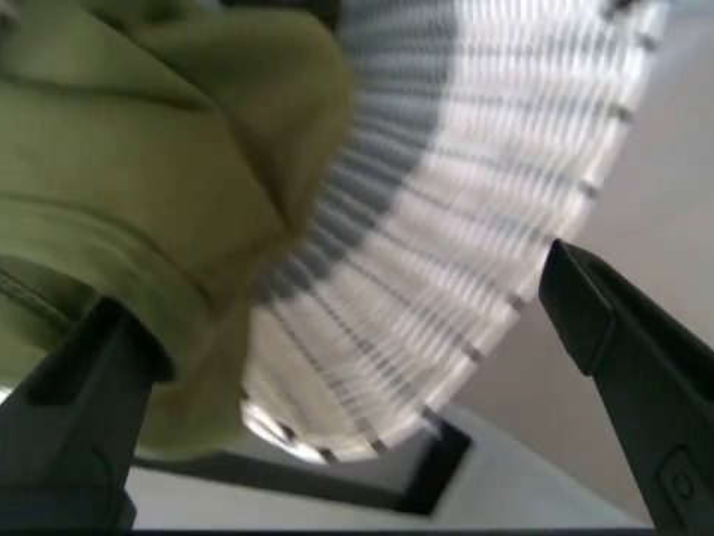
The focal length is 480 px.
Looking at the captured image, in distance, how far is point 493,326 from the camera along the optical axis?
27.7 centimetres

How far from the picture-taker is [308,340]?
0.335m

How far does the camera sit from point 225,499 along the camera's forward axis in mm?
724

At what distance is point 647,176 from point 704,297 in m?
0.216

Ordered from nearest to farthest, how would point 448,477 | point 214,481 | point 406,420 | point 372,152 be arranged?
point 406,420
point 372,152
point 214,481
point 448,477

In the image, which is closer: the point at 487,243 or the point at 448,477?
the point at 487,243

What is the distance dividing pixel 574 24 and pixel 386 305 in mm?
197

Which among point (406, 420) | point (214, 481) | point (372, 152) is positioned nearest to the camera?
point (406, 420)

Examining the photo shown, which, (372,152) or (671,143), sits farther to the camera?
(671,143)

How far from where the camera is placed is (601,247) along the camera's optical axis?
31.86 inches

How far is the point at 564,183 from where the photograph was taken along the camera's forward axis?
281 mm

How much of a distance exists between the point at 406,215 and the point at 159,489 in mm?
545

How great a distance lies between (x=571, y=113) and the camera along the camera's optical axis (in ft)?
0.919

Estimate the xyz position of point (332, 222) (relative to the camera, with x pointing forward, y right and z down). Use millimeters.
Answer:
(405, -21, -38)

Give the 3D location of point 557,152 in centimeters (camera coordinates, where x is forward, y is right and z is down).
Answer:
(28.5, 11.6, -6.7)

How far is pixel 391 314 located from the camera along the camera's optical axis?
320mm

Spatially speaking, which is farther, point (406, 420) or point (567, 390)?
point (567, 390)

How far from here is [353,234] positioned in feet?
1.265

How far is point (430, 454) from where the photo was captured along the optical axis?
3.609ft

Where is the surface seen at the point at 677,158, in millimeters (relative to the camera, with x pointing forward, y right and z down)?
(795, 512, -175)

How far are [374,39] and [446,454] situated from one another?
93.0 centimetres

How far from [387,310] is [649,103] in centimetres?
77.4

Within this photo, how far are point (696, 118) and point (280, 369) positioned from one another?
0.827 meters
